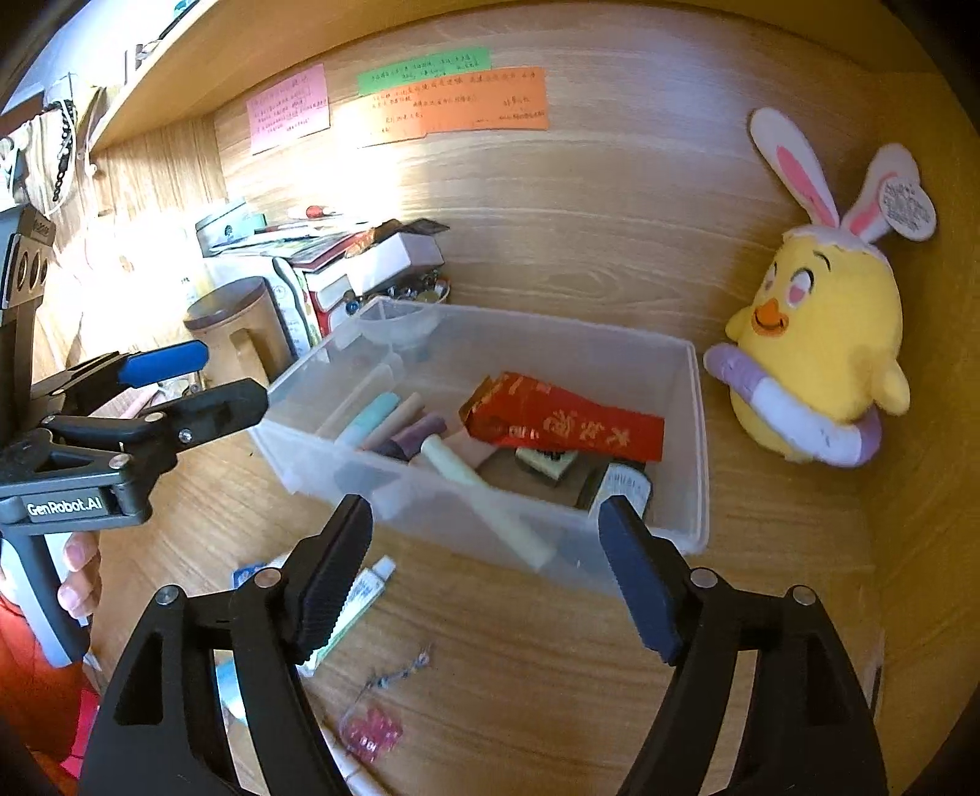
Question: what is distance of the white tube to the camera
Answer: 181 millimetres.

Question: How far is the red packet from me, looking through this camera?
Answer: That's 241 millimetres.

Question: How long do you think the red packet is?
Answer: close to 136 millimetres

